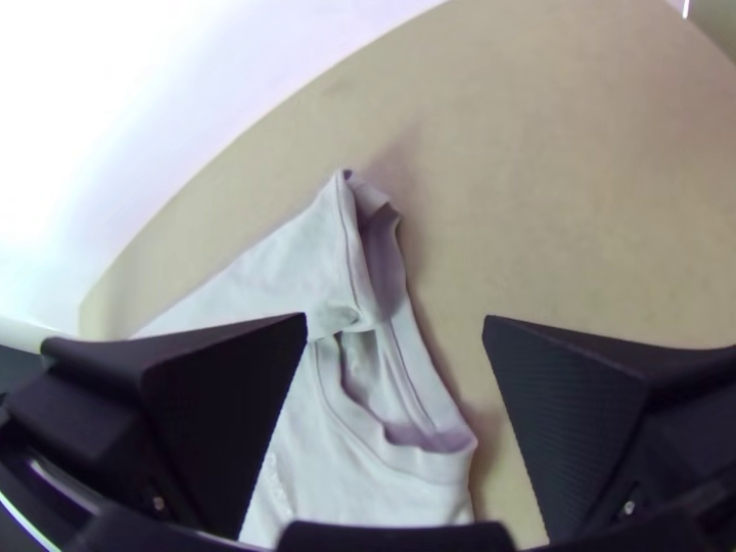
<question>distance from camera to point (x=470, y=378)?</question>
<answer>0.191 meters.</answer>
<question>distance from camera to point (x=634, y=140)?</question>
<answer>0.157 meters.</answer>
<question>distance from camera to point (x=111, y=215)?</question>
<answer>0.467 meters.</answer>
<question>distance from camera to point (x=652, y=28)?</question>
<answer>0.148 meters.</answer>
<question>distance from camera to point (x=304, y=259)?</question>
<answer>0.244 meters.</answer>
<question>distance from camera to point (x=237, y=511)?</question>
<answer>0.073 meters.</answer>
